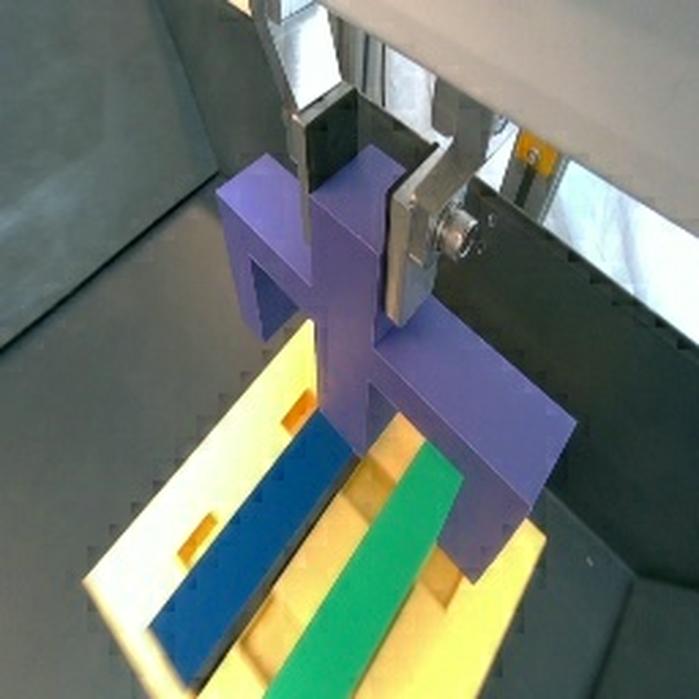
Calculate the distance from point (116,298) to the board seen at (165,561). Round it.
Measured point to point, point (116,298) and the board seen at (165,561) are 10 inches apart.

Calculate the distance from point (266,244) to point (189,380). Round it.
Measured point to point, point (266,244) and point (189,380) are 10 inches apart.

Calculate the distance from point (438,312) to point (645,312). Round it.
Measured point to point, point (438,312) and point (645,312) are 8 inches apart.

